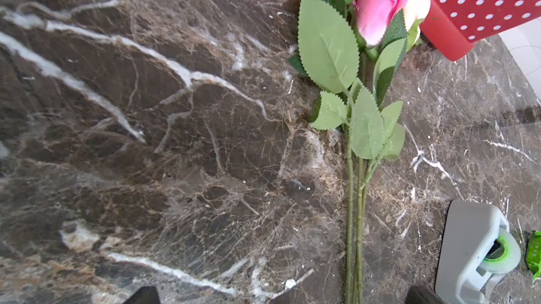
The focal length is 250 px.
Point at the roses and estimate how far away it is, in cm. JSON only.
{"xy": [379, 5], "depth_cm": 21.3}
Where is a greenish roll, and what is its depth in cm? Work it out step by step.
Location: (508, 260)
Edge pixels: (493, 273), (514, 238)
Span in pixels = √((514 - 493)² + (273 - 238)²) = 41 px
True span ≈ 4.5 cm
Distance = focal length · true span / span in pixels = 250 · 4.5 / 41 = 27.4 cm
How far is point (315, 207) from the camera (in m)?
0.214
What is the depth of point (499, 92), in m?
0.470
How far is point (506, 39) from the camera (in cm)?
53.9
